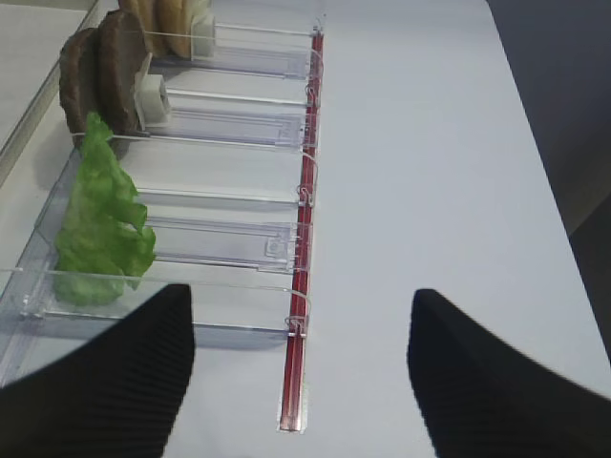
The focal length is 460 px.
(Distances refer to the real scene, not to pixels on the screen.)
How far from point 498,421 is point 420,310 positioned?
4.0 centimetres

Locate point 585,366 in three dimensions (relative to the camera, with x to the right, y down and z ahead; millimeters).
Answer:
(175, 96, 296)

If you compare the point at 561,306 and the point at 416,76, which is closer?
the point at 561,306

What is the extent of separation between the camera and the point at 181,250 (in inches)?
12.93

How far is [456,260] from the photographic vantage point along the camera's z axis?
33.8 centimetres

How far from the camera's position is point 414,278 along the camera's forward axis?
12.86 inches

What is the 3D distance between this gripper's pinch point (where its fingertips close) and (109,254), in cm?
19.1

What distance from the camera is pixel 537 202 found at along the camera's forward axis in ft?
1.228

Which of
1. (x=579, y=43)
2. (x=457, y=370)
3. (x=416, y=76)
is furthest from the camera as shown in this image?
(x=579, y=43)

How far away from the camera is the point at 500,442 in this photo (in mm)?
71

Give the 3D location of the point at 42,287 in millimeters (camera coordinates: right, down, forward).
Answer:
(-171, 47, 304)

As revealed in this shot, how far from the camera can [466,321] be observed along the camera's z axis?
99 mm

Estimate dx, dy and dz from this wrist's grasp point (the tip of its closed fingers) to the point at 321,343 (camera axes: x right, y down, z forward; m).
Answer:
(0.009, 0.057, 0.172)

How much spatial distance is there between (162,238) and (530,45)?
0.583m

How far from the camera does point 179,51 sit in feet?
1.395

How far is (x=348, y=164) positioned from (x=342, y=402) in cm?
19.0

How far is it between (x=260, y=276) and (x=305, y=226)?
5.3 cm

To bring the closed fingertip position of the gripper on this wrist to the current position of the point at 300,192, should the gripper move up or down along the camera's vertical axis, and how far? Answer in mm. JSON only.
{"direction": "up", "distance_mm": 43}

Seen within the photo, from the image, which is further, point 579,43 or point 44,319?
point 579,43

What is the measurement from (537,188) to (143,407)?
37.2cm

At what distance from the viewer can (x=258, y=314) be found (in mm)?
303

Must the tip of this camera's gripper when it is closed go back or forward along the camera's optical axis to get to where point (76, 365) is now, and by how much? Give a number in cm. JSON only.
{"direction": "back", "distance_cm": 4.5}

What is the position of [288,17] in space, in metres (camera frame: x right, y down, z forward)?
(-0.021, -0.214, 0.510)

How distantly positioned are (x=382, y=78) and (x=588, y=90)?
1.429ft

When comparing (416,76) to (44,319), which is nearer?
(44,319)

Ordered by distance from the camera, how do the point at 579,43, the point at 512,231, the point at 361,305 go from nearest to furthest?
1. the point at 361,305
2. the point at 512,231
3. the point at 579,43

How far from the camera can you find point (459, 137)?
41.4 centimetres
